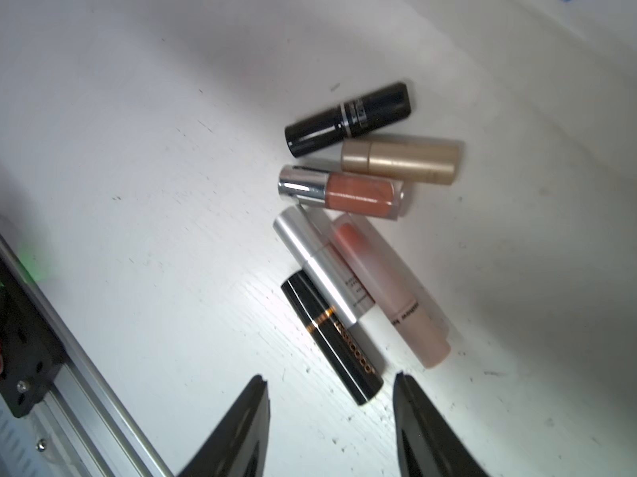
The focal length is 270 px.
I need the width of the pink gloss.
=> roughly 2 centimeters
From the camera, how far is the pink gloss?
=> roughly 15 centimeters
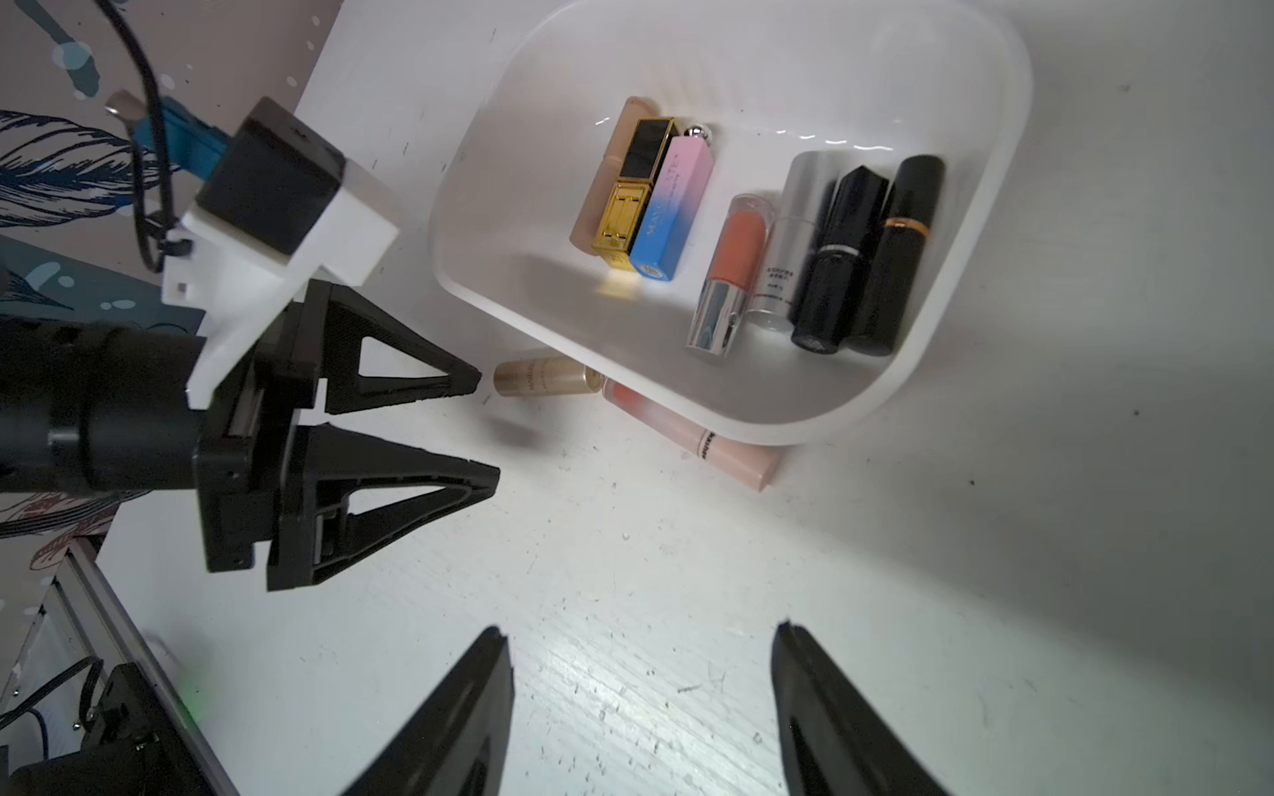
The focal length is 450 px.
I need the width of the lipstick seen at 838,269.
=> roughly 2 centimeters
From the camera, how far is the lipstick seen at 838,269?
=> roughly 19 centimeters
